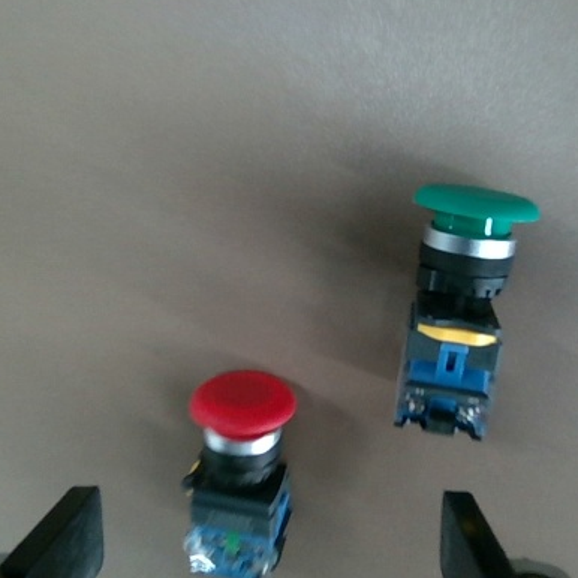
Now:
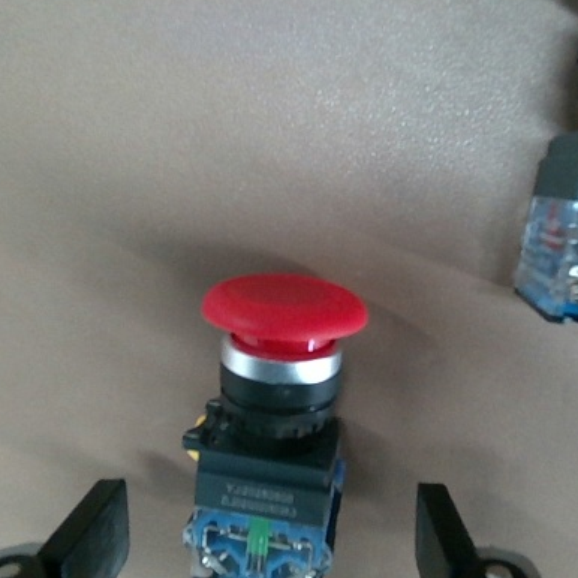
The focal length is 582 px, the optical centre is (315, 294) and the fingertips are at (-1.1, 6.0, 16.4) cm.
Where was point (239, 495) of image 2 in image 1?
[218, 517]
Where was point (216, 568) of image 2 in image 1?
[205, 561]
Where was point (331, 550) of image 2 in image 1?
[279, 550]
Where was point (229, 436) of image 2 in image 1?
[211, 481]
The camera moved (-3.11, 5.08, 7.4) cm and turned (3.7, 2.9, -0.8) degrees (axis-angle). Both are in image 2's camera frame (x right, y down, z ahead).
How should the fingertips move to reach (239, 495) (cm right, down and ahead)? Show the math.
Same point in image 1: (218, 517)
Lens distortion: small
Without the rotation = (218, 517) rotated by (-3.7, -2.9, 0.8) degrees = (181, 562)
Disparity in y = 562 - 495 = 67 px
Pixels from centre = 562 - 294 = 268 px
Depth = (focal length * move down - pixels from centre * move ahead) / disparity = (582 * 5.08 - 268 * 7.4) / 67 = (2956.56 - 1983.2) / 67 = 973.36 / 67 = 14.5 cm
Right of the camera = (x - centre x) * depth / focal length = (239 - 315) * 14.5 / 582 = -1.9 cm
Down from the camera = (y - centre y) * depth / focal length = (495 - 294) * 14.5 / 582 = 5.0 cm
Offset = (right, down, depth) - fingertips = (-1.9, 5.0, 14.5) - (-1.1, 6.0, 16.4) = (-0.8, -1.0, -1.9) cm
If I closed now, would that point be between the fingertips? maybe
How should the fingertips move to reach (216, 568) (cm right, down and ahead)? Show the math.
Same point in image 1: (205, 561)
Lens distortion: small
Without the rotation = (205, 561) rotated by (-3.7, -2.9, 0.8) degrees = (166, 609)
Disparity in x = 166 - 216 = -50 px
Pixels from centre = 166 - 315 = -149 px
Depth = (focal length * move right - pixels from centre * move ahead) / disparity = (582 * (-3.11) - (-149) * 7.4) / (-50) = (-1810.02 - (-1102.6)) / (-50) = -707.42 / (-50) = 14.1 cm
Right of the camera = (x - centre x) * depth / focal length = (216 - 315) * 14.1 / 582 = -2.4 cm
Down from the camera = (y - centre y) * depth / focal length = (568 - 294) * 14.1 / 582 = 6.6 cm
Offset = (right, down, depth) - fingertips = (-2.4, 6.6, 14.1) - (-1.1, 6.0, 16.4) = (-1.3, 0.6, -2.3) cm
If I closed now, would that point be between the fingertips? yes
